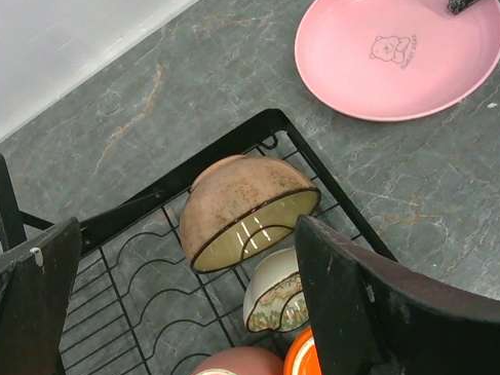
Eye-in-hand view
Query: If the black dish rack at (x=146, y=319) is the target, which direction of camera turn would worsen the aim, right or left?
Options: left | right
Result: right
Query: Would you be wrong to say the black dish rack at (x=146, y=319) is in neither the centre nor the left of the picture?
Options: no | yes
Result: yes
